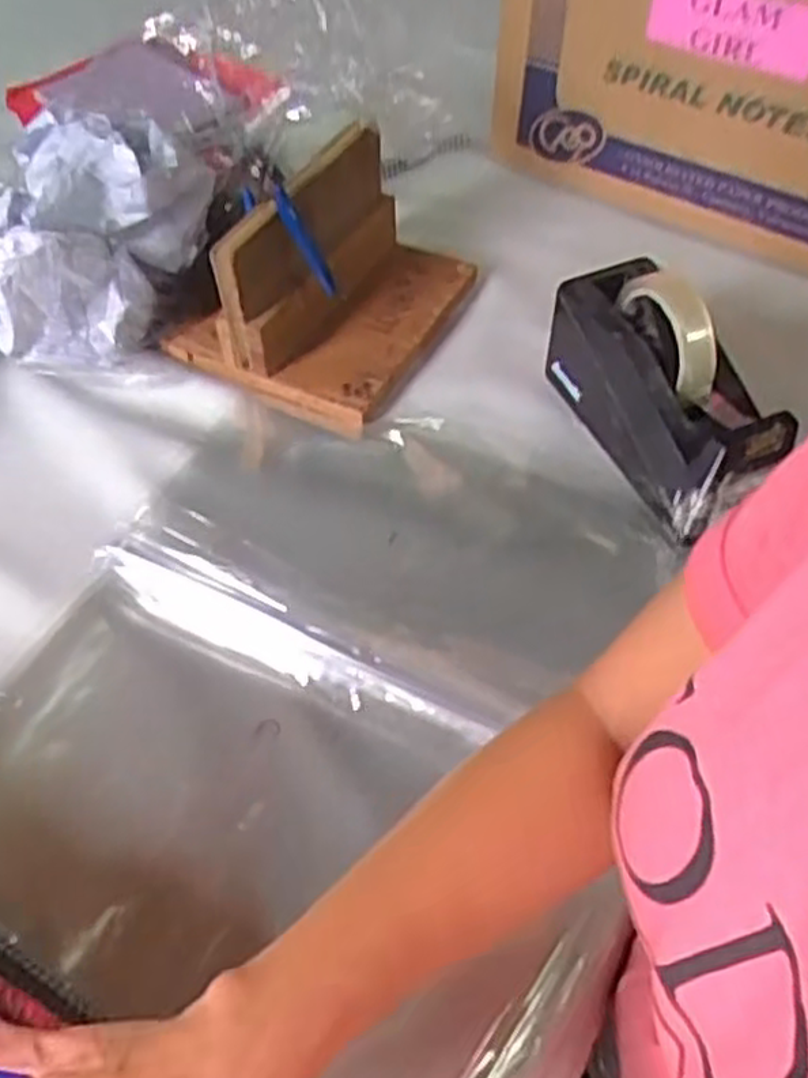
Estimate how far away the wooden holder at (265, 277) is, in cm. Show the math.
Edge pixels: (378, 132), (190, 368)
True span ≈ 24.8 cm
Span in pixels = √((378 - 190)² + (368 - 132)²) = 302 px
Focal length ≈ 930 px
Depth = focal length × true span / span in pixels = 930 × 24.8 / 302 = 76.4 cm
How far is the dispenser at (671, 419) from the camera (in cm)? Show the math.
Edge pixels: (567, 279), (741, 498)
True span ≈ 20.1 cm
Span in pixels = √((741 - 567)² + (498 - 279)²) = 280 px
Depth = focal length × true span / span in pixels = 930 × 20.1 / 280 = 66.8 cm
